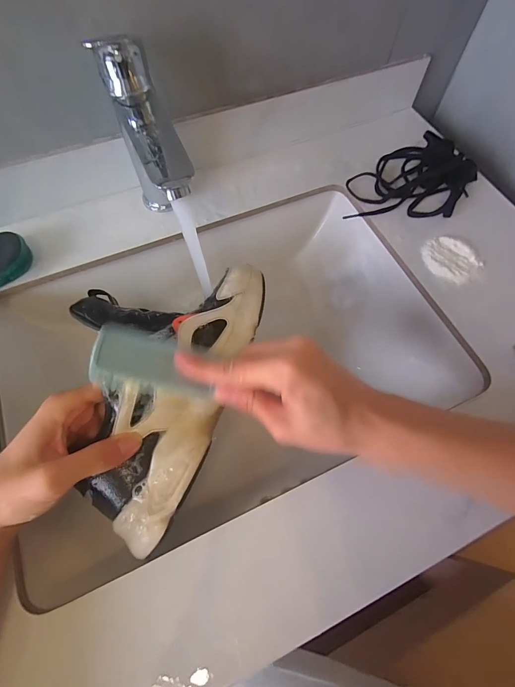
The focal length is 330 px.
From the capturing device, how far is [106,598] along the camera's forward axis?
0.805ft

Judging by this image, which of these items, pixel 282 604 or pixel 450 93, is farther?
pixel 450 93

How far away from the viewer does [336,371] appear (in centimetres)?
24.7

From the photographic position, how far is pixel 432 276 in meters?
0.366

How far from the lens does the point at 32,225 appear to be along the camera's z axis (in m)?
0.378

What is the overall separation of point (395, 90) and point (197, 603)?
2.099ft

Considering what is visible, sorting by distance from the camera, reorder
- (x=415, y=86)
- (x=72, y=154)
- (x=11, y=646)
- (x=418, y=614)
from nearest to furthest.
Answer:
(x=11, y=646) < (x=72, y=154) < (x=415, y=86) < (x=418, y=614)

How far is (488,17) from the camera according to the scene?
0.425 metres

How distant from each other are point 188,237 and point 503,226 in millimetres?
376

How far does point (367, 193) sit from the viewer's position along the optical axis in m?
0.413

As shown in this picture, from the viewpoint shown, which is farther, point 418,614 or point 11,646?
point 418,614

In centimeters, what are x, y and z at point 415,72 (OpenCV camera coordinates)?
(21.6, -37.0, 44.9)

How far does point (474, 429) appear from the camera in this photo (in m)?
0.258

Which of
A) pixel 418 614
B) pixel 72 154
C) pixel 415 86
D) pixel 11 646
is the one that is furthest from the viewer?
pixel 418 614

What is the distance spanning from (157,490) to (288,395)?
129mm

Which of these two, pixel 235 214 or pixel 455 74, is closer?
pixel 235 214

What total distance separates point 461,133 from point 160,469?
0.647m

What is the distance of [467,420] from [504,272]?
0.209 meters

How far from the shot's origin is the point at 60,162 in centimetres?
37.1

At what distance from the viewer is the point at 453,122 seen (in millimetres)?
524

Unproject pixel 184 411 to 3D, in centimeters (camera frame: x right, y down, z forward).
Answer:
(-6.3, 5.9, 28.6)

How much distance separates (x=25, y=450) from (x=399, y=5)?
58.2cm

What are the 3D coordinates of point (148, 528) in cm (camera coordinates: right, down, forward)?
(-8.3, 14.0, 25.0)
